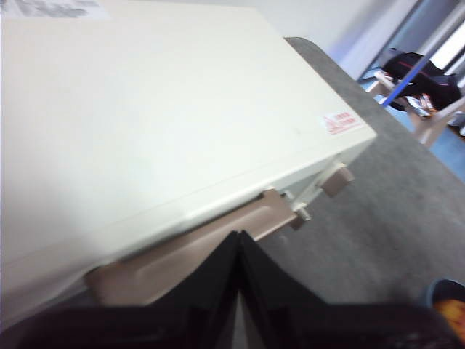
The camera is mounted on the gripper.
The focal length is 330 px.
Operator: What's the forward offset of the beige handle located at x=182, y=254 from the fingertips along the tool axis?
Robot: 0.051 metres
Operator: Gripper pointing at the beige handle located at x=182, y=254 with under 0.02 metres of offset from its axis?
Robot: No
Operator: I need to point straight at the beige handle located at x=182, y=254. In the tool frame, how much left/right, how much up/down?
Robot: Left 0.032 metres, down 0.035 metres
